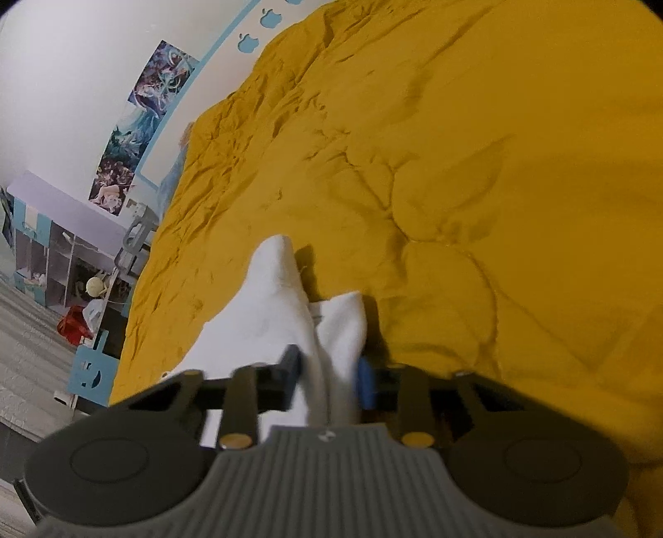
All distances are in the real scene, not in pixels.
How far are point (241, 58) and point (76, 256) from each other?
78.12 inches

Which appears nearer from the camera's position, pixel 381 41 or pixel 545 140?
pixel 545 140

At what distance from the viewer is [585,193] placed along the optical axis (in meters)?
0.078

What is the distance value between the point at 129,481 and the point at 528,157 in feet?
0.538

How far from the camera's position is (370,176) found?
0.197 meters

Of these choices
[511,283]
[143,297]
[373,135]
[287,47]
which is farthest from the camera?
[143,297]

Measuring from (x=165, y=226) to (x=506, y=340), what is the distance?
50.41 inches

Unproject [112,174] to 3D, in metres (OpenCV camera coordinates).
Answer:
(-1.421, -0.703, 1.601)

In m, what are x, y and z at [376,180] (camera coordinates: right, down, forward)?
(0.030, -0.064, 0.190)

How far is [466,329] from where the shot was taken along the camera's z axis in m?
0.099

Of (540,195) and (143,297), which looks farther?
(143,297)

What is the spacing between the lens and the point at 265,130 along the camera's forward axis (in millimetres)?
656

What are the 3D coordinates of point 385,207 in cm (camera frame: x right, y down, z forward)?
(3.1, -4.1, 16.8)

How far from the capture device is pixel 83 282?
7.380ft

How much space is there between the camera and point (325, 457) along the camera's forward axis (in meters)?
0.055

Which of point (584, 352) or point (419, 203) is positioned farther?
point (419, 203)

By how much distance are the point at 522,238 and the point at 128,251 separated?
1.996m

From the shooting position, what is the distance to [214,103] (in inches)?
52.50

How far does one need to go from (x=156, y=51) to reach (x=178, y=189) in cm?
86.0

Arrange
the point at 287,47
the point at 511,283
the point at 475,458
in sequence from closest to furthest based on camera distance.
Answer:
the point at 475,458 < the point at 511,283 < the point at 287,47

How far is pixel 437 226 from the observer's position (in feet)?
0.430

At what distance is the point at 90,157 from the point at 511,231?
2.270 metres

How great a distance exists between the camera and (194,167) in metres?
1.116
